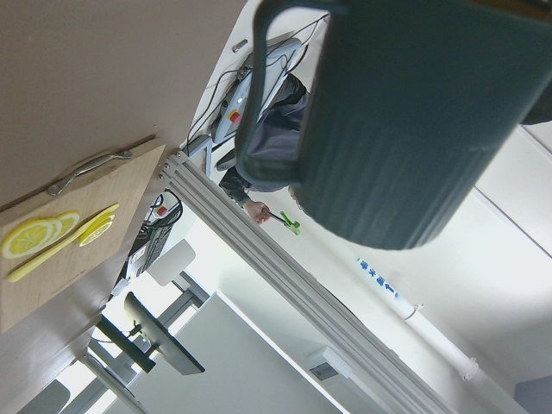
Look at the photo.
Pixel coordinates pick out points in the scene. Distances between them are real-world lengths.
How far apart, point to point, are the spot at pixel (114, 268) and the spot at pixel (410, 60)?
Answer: 0.938 m
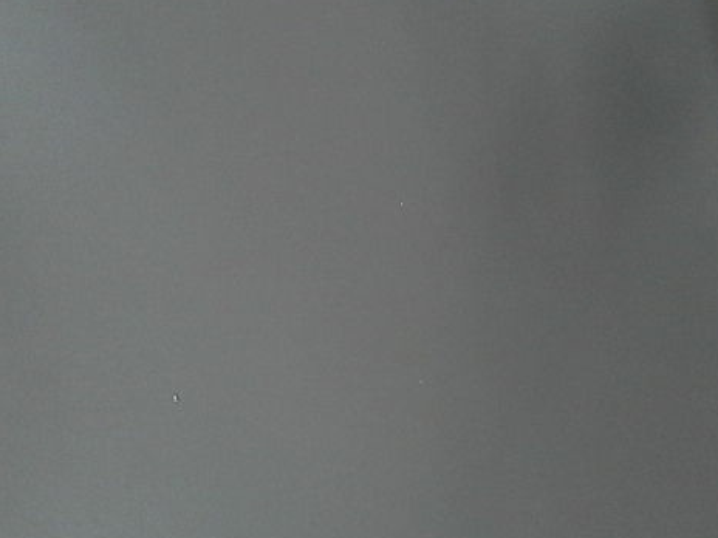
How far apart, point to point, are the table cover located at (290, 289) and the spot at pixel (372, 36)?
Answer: 0.148 m
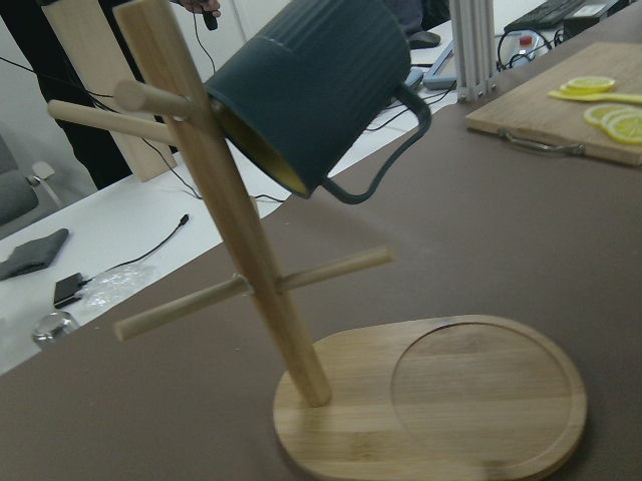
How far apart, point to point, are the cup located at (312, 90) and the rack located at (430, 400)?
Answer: 0.228 m
